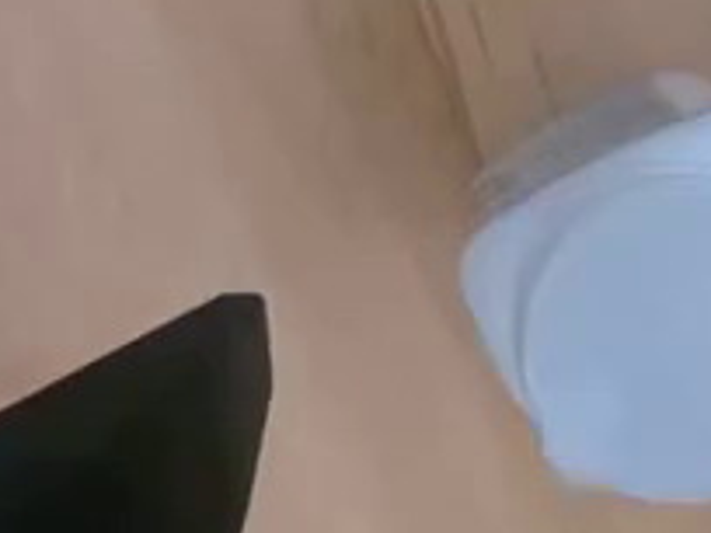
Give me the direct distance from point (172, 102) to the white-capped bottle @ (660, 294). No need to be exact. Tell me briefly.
roughly 12 cm

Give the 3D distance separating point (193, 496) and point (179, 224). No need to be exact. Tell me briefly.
Best guess: 13 cm.

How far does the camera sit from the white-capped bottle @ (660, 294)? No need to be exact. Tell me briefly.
About 13 cm from the camera.

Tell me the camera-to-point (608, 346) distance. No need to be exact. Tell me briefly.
13 cm or so.

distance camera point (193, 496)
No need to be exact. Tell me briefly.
I'd say 9 cm.

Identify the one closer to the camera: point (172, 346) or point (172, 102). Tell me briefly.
Point (172, 346) is closest.

